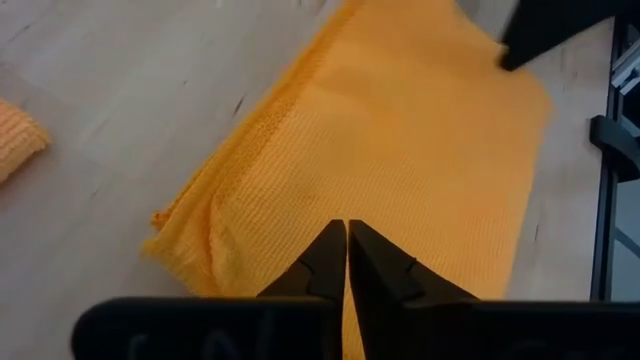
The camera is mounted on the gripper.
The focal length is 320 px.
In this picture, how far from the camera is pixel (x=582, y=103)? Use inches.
11.2 inches

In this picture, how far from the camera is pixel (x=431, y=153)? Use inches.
7.7 inches

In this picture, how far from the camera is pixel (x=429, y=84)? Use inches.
8.3 inches

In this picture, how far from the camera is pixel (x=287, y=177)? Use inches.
5.9 inches

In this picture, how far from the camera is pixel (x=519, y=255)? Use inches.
8.1 inches

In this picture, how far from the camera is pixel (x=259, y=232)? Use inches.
5.4 inches

